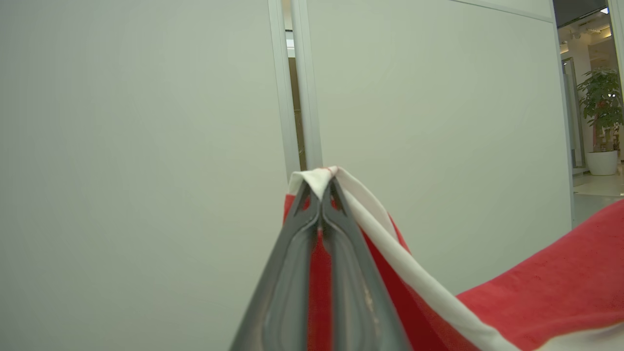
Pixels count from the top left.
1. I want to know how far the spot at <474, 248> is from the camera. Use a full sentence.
From where the picture was taken, the spot at <474, 248> is about 679 mm away.
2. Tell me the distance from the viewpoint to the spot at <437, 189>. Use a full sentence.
The camera's distance to the spot at <437, 189> comes out to 641 mm.
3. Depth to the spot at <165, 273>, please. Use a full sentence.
The spot at <165, 273> lies at roughly 436 mm from the camera.
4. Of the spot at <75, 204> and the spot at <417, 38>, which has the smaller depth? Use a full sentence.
Comparing the spot at <75, 204> and the spot at <417, 38>, the smaller distance from the camera belongs to the spot at <75, 204>.
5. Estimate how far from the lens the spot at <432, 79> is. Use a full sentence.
The distance from the camera to the spot at <432, 79> is 646 mm.
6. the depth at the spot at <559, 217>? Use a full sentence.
The spot at <559, 217> has a depth from the camera of 813 mm.
